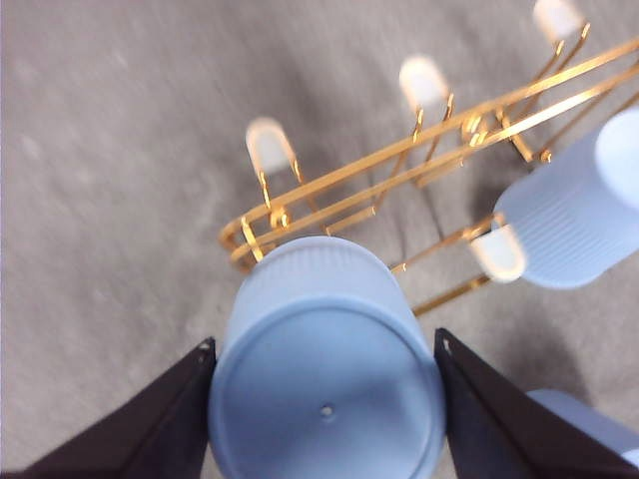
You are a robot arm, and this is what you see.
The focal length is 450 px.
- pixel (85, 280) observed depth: 0.36 m
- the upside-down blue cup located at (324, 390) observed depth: 0.10 m
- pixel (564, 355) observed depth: 0.34 m
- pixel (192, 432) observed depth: 0.10 m
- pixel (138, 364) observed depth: 0.35 m
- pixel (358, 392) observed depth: 0.10 m
